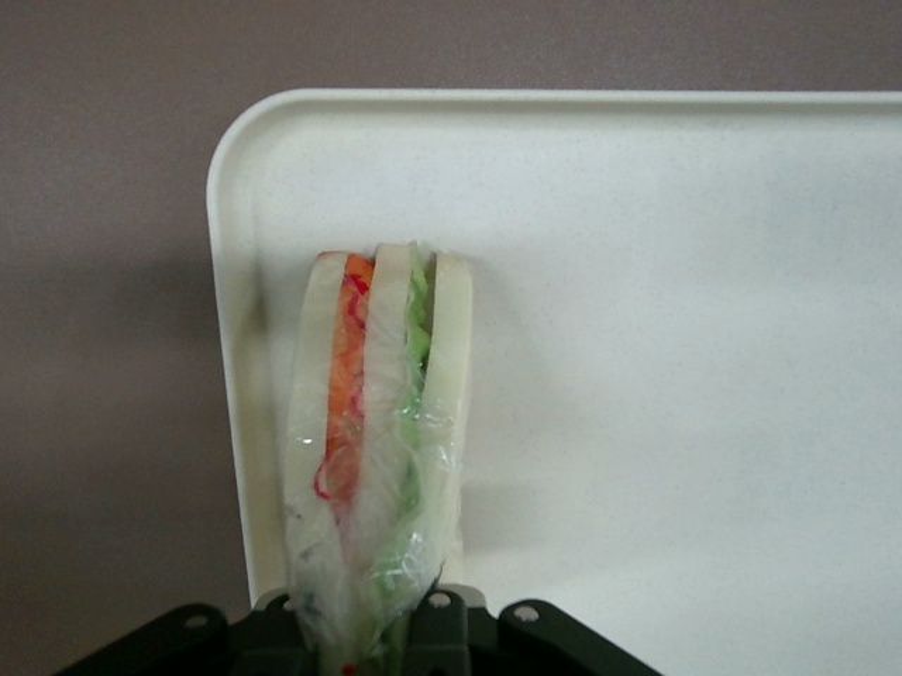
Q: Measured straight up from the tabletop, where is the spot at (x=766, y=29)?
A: 0.0 cm
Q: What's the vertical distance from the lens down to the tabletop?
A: 19.2 cm
